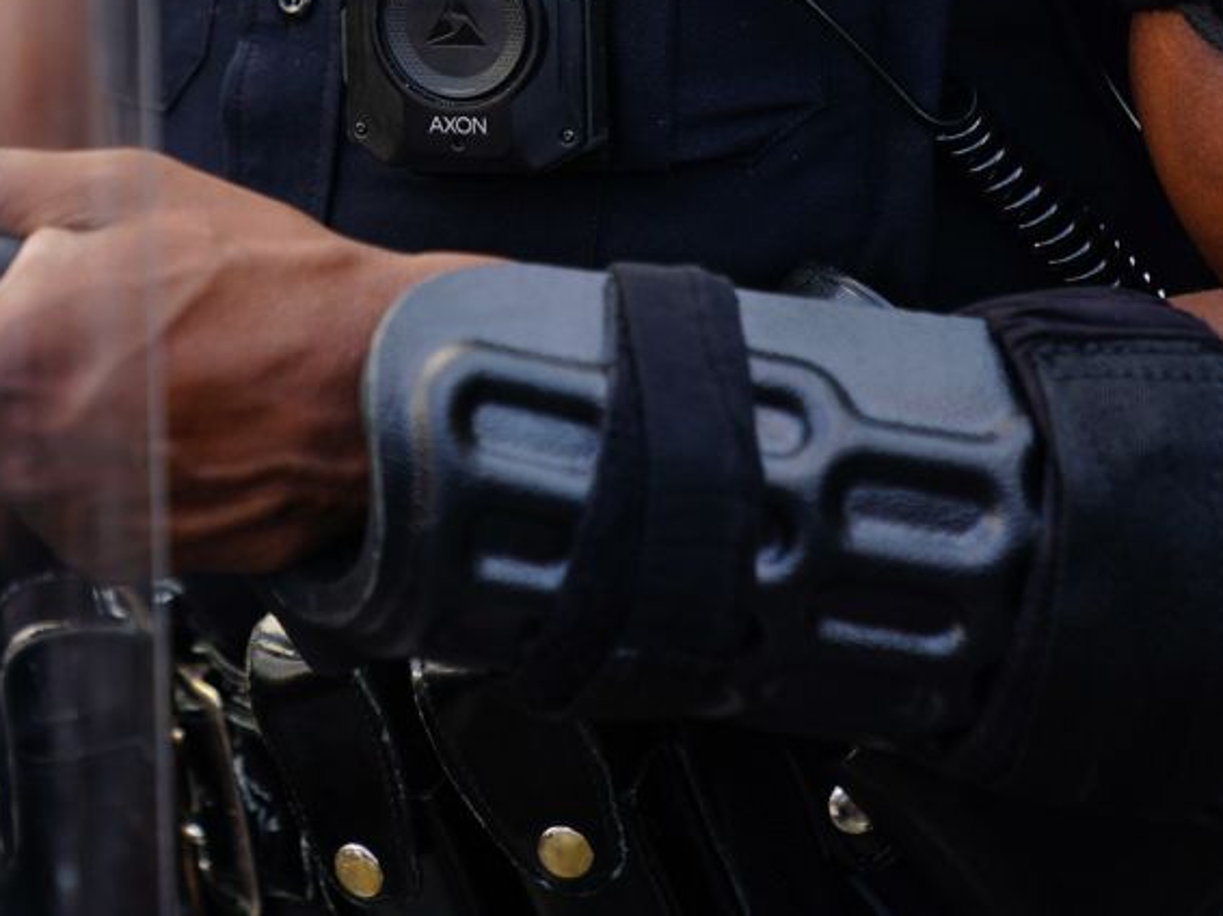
The duty belt lies at roughly 120.5 cm from the camera.
Relative to the camera, the spot at pixel (299, 100) sits at a depth of 121.6 cm.
Measured from the camera, the dark protective padding at (861, 532) is 103.5 cm away.
Measured in 3D, the distance from the duty belt at (402, 780) to the dark protective padding at (861, 532) is 21.5 cm.
